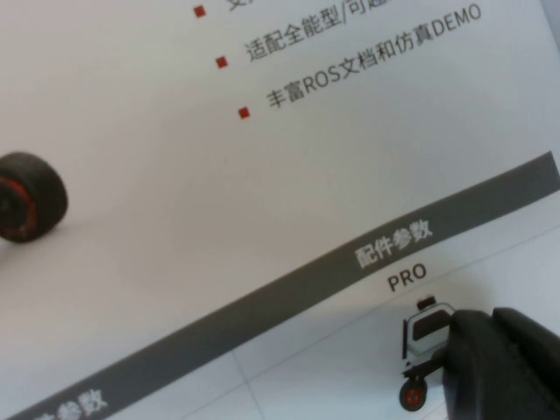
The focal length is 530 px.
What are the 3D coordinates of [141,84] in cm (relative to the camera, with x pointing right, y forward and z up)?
(-2.9, 11.2, 2.8)

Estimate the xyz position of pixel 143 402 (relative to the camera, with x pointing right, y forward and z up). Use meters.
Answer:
(-0.030, 0.120, -0.042)

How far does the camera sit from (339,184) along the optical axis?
12.7cm

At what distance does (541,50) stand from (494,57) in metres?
0.013

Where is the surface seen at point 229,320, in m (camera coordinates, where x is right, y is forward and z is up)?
(-0.011, 0.123, -0.024)

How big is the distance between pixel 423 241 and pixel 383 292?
16mm

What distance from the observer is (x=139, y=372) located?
120 millimetres

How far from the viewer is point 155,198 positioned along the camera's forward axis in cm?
11.9

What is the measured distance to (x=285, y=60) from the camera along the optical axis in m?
0.120

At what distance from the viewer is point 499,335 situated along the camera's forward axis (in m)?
0.097

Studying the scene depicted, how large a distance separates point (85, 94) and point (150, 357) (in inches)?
2.33

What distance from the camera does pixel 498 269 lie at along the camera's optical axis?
137 millimetres

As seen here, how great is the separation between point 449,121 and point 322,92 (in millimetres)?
34

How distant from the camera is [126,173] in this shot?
0.383ft

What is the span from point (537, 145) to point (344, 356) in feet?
0.240

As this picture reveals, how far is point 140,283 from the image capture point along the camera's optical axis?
11.9cm

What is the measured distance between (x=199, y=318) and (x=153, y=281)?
1.4 cm

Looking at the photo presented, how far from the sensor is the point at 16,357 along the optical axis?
113 mm
